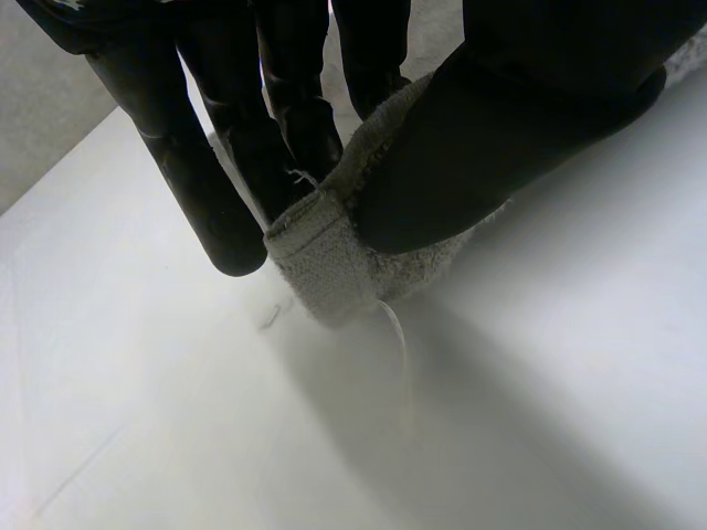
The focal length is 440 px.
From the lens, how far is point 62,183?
594mm

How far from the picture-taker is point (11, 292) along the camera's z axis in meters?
0.50

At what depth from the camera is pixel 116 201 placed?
0.50m

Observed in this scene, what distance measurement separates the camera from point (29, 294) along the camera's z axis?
18.91 inches

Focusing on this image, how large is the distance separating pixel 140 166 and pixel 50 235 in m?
0.14

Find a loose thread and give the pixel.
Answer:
(398,328)

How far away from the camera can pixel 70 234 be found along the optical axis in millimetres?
506

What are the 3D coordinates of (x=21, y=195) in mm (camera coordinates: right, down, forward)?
(-490, -107, 632)

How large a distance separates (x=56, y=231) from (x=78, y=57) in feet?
0.85

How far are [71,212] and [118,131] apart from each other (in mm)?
141

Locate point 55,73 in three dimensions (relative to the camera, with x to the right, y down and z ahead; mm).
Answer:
(-411, -269, 591)

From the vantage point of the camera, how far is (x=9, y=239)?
0.57 metres

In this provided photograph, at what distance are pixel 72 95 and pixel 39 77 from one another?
0.133 ft

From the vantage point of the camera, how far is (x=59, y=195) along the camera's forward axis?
576 mm

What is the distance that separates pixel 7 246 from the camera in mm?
565
